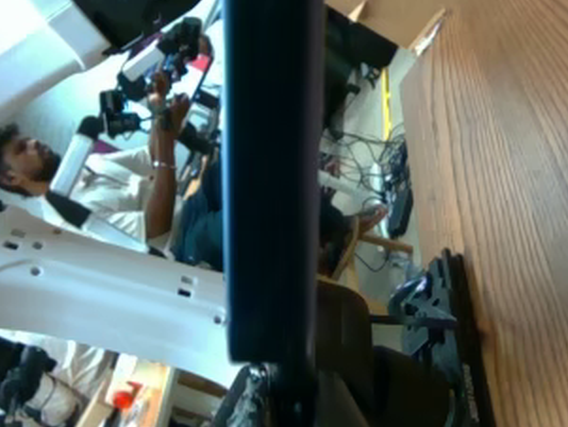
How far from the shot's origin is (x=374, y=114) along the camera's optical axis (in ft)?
10.169

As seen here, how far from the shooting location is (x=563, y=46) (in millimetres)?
533

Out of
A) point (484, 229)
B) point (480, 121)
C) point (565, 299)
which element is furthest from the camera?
point (480, 121)

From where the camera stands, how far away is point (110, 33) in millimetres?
247

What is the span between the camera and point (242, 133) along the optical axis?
65 mm

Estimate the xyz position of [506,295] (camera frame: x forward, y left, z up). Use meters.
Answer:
(0.473, -0.173, -0.063)

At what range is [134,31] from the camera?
24.0 cm

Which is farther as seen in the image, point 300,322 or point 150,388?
point 150,388

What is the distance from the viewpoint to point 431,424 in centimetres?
43.0

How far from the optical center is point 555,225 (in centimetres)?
45.0

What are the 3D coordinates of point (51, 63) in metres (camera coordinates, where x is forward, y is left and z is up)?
(0.261, 0.099, 0.064)

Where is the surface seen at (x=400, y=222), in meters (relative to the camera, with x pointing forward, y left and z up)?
(2.318, -0.446, -0.030)

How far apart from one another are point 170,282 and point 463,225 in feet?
0.994

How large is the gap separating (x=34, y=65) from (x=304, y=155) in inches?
9.11

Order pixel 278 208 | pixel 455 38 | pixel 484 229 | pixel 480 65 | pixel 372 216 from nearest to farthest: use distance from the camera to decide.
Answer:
pixel 278 208 < pixel 484 229 < pixel 480 65 < pixel 455 38 < pixel 372 216

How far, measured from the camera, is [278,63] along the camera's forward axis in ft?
0.204

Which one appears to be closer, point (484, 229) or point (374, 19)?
point (484, 229)

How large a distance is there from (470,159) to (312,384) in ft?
1.843

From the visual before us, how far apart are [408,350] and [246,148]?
47.5 centimetres

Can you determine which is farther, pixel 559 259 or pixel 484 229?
pixel 484 229

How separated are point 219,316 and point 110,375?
1713mm

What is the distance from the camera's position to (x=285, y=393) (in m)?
0.079

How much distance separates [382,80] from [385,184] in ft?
3.089
